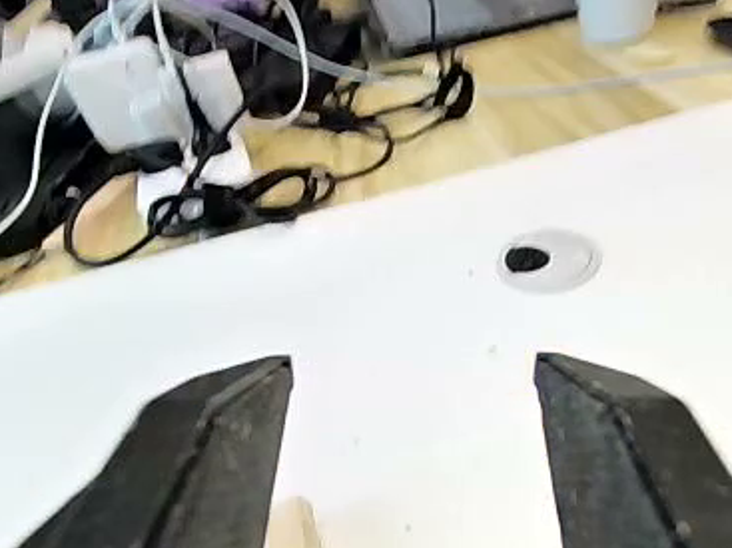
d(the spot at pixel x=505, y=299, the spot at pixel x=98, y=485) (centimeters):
27.8
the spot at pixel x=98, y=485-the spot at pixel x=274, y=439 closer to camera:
spot at pixel x=98, y=485
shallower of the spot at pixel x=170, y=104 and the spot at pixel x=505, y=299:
spot at pixel x=505, y=299
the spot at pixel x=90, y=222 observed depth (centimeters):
51.5
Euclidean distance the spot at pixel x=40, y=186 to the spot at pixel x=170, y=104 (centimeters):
13.3
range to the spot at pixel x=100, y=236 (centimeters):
49.4
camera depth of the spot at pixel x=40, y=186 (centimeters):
53.9
